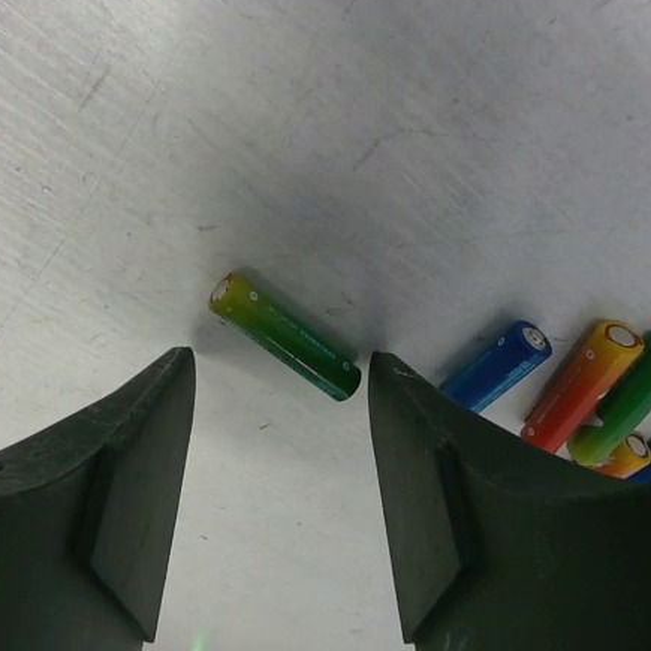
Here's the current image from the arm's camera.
> What's your best estimate of how long the green-yellow battery at x=244, y=306 is (centimeters)? Leave out the unit.
4.4
> Not the pixel distance, the real one: how far is the green-yellow battery at x=244, y=306 from the blue battery at x=521, y=350 (centimeters)? Leave out the unit.
6.3
> For a two-finger grasp, how wide is the green-yellow battery at x=244, y=306 (centimeters)? Leave out the unit.
1.1
> From this vantage point, how far off is the green-yellow battery at x=244, y=306 (centimeters)? Leave out the unit.
13.4
